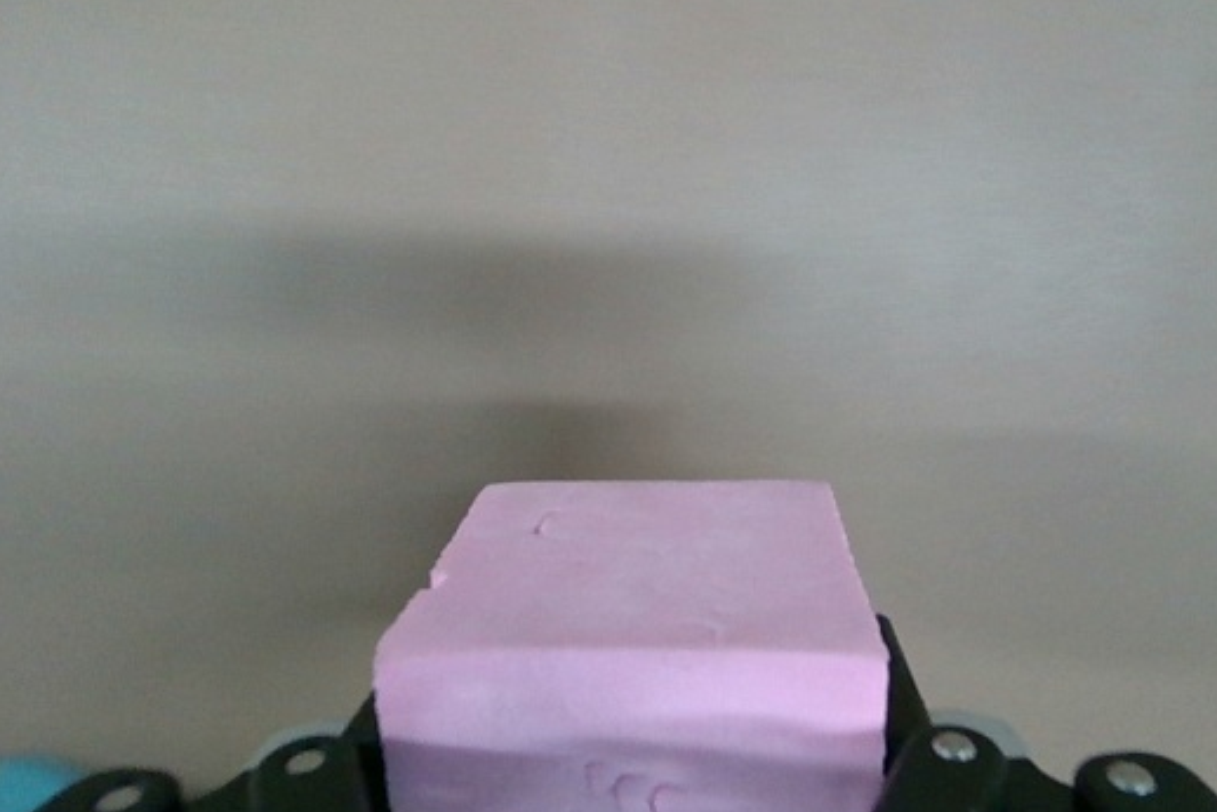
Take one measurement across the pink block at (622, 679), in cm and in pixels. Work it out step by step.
True size ≈ 6.3 cm
Edge pixels: (375, 679), (886, 679)
Apparent size = 886 - 375 = 511 px
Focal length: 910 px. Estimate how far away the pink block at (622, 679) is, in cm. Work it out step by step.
Depth = focal length · true size / apparent size = 910 · 6.3 / 511 = 11.2 cm
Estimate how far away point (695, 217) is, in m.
0.284
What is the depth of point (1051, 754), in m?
0.294
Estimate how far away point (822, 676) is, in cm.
11.2
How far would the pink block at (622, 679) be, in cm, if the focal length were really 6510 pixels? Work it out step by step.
Depth = focal length · true size / apparent size = 6510 · 6.3 / 511 = 80.3 cm
